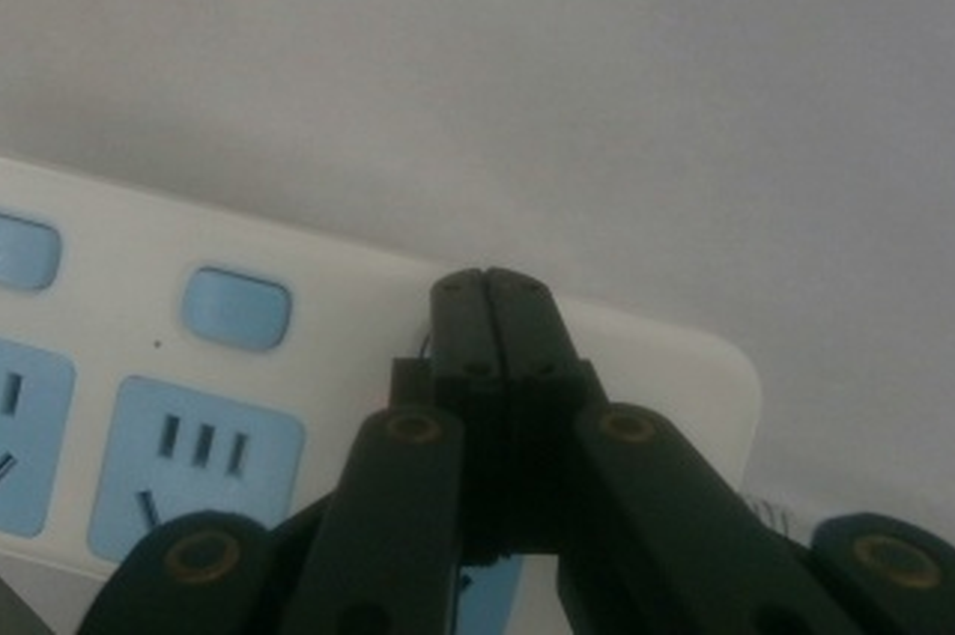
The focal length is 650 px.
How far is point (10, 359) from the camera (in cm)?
11.4
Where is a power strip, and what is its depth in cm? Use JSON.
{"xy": [108, 347], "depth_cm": 11.3}
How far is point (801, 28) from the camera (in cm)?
13.4
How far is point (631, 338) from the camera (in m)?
0.111
